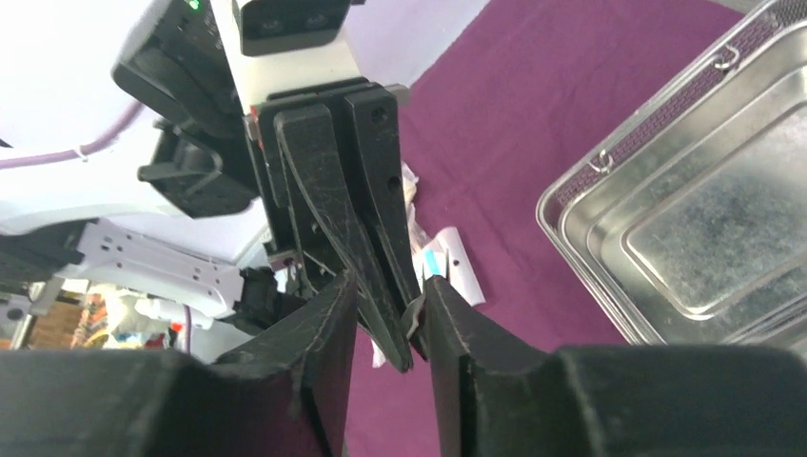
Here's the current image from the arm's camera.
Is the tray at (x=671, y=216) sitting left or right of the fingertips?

right

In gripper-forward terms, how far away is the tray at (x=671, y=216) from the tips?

around 15.0cm

